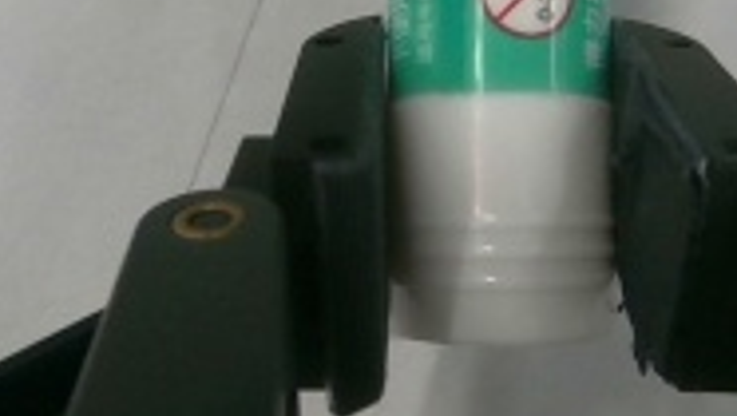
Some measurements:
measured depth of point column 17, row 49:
17 cm
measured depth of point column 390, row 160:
9 cm
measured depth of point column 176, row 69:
16 cm
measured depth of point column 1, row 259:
16 cm
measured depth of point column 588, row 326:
8 cm
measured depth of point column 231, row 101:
16 cm
